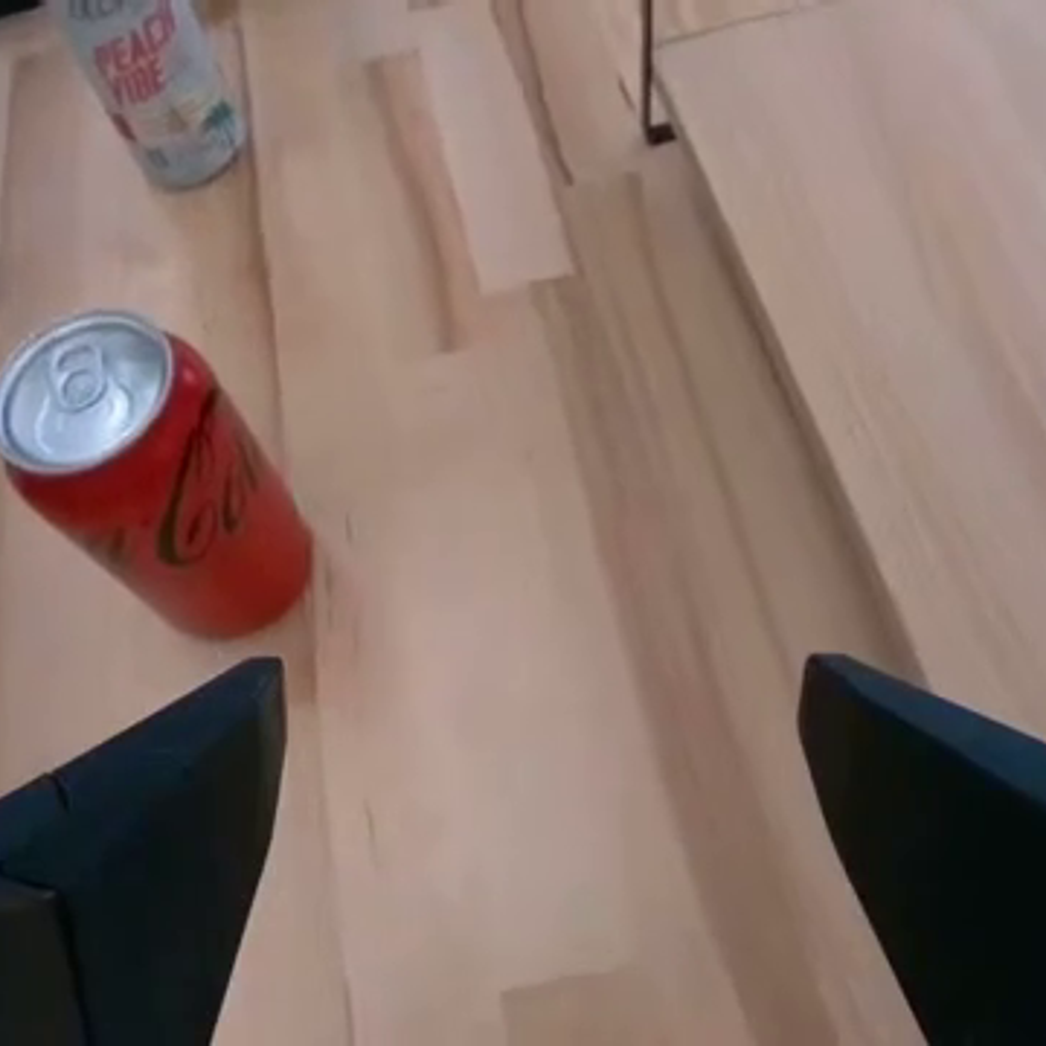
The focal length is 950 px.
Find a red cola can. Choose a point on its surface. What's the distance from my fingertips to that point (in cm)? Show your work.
Where the fingertips would meet: pixel (557, 689), depth: about 10.9 cm
Red cola can: pixel (138, 463), depth: about 25.3 cm
Ahead = object depth - fingertip depth = 25.3 - 10.9 = 14.4 cm
Right of the fingertips: about -9.8 cm
Down from the fingertips: about -3.6 cm
Total distance = sqrt(ahead^2 + right^2 + down^2) = sqrt(14.4^2 + (-9.8)^2 + (-3.6)^2) = 17.8 cm
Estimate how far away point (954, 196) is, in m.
0.338
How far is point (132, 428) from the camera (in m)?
0.252
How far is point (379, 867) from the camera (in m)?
0.309
